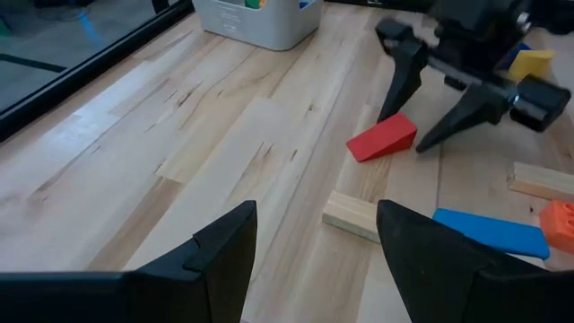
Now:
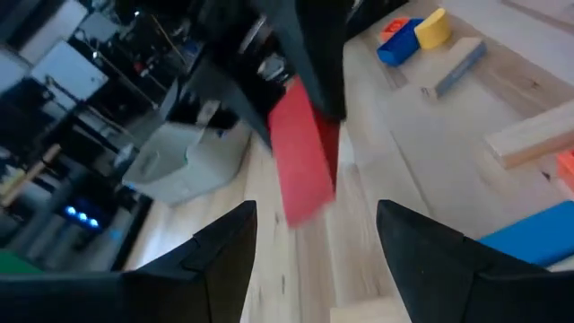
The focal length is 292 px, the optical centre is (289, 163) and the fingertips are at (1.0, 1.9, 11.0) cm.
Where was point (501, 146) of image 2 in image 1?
[520, 174]
